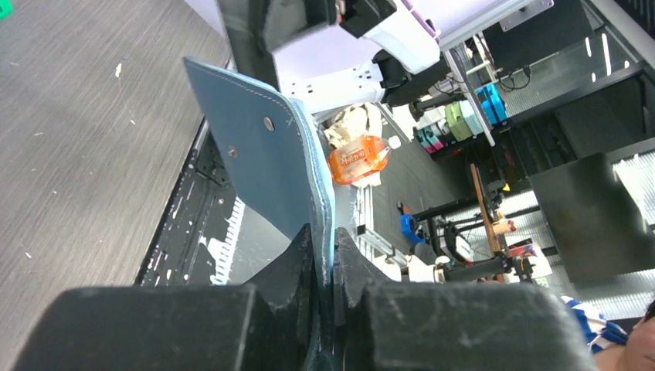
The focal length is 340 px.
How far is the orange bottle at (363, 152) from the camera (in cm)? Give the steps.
Actual size ≈ 9.8 cm
Edge pixels: (357, 139), (372, 173)
Size in pixels = √((372 - 357)² + (173 - 139)²) = 37 px
Depth = focal length × actual size / size in pixels = 340 × 9.8 / 37 = 90.1 cm
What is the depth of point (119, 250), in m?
0.433
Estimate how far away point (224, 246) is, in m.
0.564
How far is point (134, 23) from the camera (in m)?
0.580
